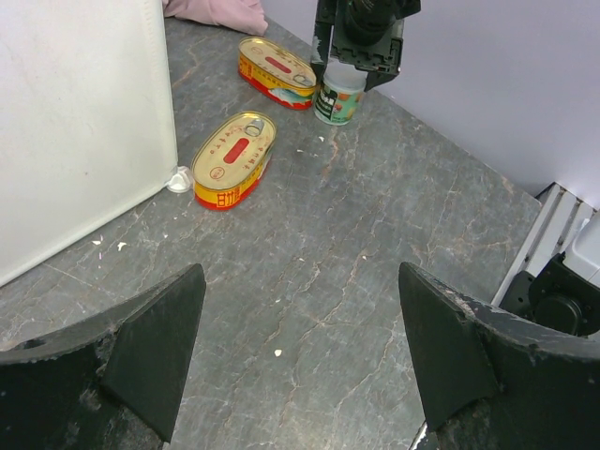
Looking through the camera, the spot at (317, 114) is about 22.9 in away.
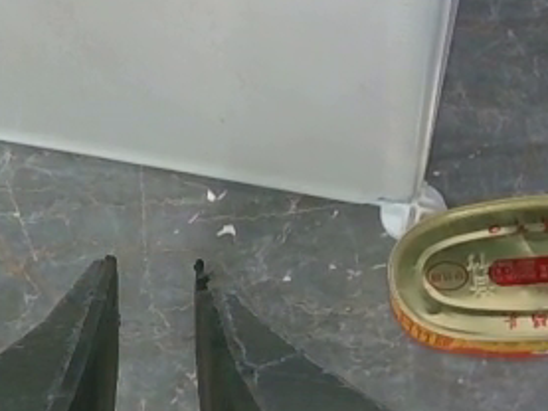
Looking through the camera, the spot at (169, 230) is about 18.4 in away.
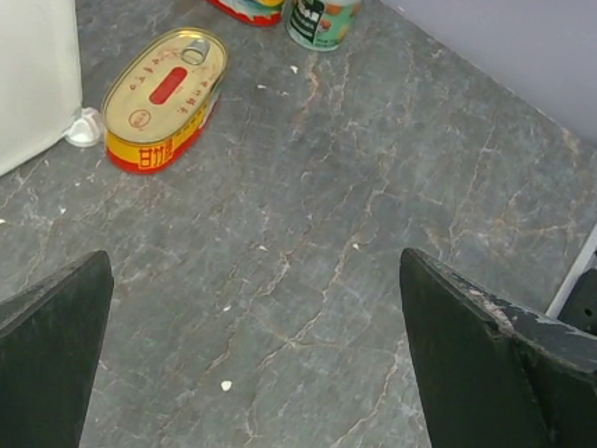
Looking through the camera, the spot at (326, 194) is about 18.8 in away.
